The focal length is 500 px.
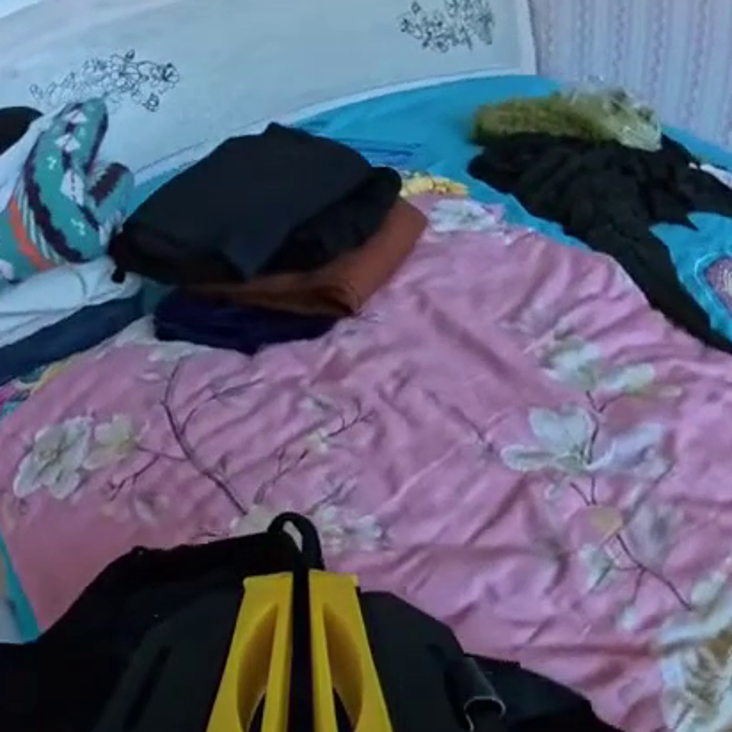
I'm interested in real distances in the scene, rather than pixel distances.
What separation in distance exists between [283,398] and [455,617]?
31.4 centimetres

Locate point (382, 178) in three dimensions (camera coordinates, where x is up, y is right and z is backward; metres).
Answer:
(0.290, 0.030, -0.781)

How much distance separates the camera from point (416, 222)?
0.808 metres

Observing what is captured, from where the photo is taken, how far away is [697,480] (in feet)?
1.541

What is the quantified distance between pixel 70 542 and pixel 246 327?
1.170 feet

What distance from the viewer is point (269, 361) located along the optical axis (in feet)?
2.096

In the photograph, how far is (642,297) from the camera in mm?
698

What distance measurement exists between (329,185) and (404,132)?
673mm

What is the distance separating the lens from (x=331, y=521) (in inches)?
17.79

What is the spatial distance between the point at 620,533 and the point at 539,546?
0.288 feet

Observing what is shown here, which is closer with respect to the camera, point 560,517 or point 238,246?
point 560,517

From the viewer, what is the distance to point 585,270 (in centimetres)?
72.9

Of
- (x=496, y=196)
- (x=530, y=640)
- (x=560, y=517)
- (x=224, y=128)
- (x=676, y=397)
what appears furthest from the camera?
(x=224, y=128)

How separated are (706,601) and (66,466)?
2.348 ft

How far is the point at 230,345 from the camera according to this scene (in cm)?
66.7

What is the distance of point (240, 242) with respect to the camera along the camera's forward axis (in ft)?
1.922

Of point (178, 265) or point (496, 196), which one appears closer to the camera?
point (178, 265)

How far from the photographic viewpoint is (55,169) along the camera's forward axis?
56.3 cm

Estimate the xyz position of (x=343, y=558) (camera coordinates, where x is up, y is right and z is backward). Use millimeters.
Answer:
(-169, -18, -422)

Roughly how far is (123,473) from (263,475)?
0.170 m

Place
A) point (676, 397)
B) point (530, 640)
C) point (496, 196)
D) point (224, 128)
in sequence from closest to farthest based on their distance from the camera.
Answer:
point (530, 640)
point (676, 397)
point (496, 196)
point (224, 128)

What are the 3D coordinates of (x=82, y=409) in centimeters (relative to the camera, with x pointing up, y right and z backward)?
(-3.4, -37.0, -60.3)

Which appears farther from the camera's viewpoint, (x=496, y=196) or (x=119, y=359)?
(x=496, y=196)
